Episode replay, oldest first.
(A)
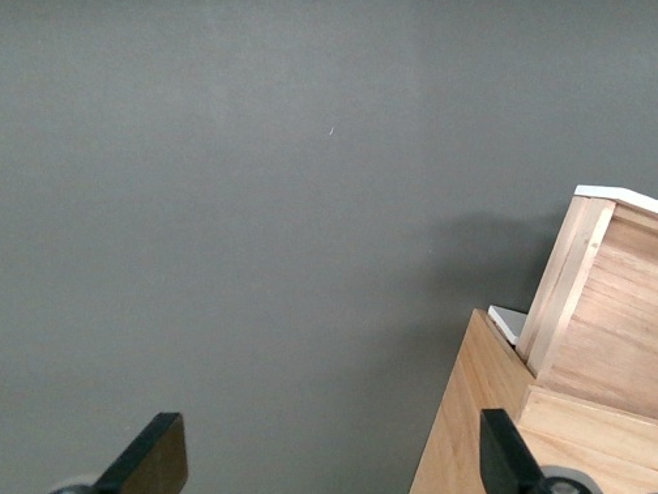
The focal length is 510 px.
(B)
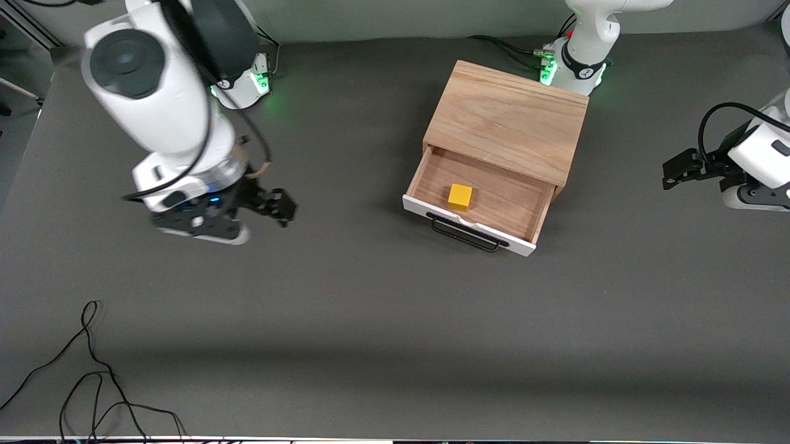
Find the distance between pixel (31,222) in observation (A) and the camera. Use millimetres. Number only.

594

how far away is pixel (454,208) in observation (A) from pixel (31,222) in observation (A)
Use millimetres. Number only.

476

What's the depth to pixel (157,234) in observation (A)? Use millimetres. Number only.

585

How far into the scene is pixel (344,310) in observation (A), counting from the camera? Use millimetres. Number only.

584

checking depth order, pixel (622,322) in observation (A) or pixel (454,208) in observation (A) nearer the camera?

pixel (622,322) in observation (A)

